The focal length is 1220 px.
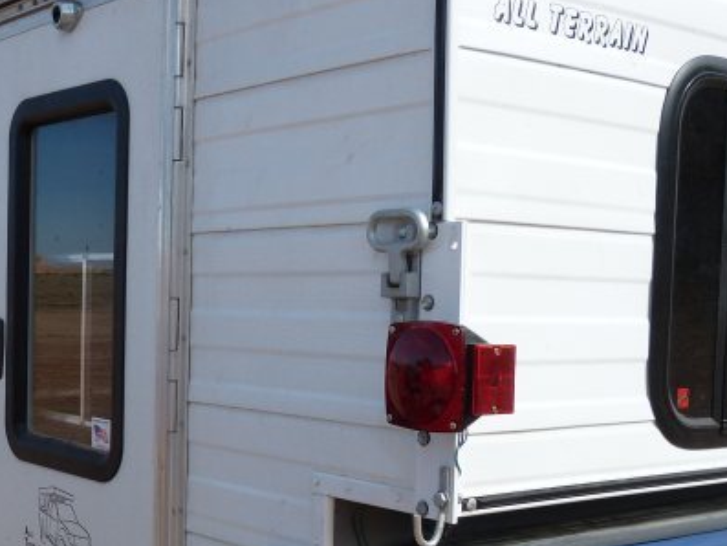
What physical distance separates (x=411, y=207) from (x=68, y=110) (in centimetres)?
124

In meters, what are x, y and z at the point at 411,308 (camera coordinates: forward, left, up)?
(2.07, -0.08, -0.06)

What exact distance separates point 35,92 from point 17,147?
158 millimetres

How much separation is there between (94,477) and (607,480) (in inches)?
46.6

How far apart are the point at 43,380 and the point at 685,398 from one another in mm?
1563

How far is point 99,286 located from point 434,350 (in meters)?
1.21

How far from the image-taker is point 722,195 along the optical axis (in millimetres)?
2569

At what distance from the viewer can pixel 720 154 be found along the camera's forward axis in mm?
2575

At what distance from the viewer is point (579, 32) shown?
2292mm

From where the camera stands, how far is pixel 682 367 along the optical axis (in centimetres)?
250

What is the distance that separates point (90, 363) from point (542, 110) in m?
1.30

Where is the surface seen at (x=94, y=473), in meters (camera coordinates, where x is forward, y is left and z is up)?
(2.80, 0.63, -0.47)

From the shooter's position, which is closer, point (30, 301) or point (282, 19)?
point (282, 19)

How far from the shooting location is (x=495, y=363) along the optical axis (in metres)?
1.98

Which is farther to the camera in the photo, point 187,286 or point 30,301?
point 30,301

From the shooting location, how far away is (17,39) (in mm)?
3174

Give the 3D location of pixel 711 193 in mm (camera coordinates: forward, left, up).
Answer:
(2554, -680, 152)

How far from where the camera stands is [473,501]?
207 cm

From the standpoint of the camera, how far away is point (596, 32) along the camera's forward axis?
7.63 ft

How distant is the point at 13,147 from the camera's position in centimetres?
315
